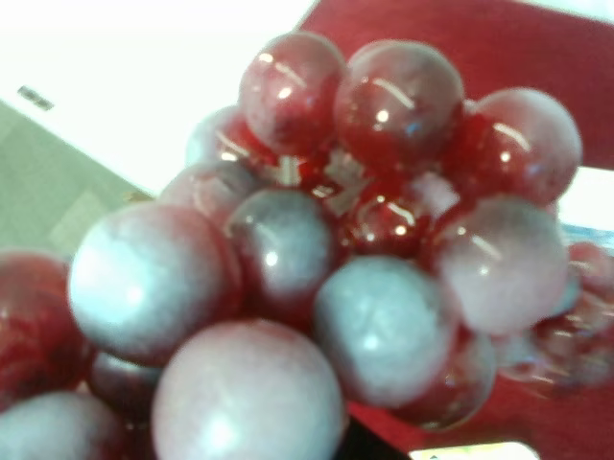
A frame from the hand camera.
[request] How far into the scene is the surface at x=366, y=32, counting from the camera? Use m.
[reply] 0.737 m
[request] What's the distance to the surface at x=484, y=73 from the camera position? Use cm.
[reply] 60.5 cm
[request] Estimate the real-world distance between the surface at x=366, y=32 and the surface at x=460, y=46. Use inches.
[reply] 5.7 in
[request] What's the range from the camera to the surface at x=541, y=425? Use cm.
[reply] 41.6 cm
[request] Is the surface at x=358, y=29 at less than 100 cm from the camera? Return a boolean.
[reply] true
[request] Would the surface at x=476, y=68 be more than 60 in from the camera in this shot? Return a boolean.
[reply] false
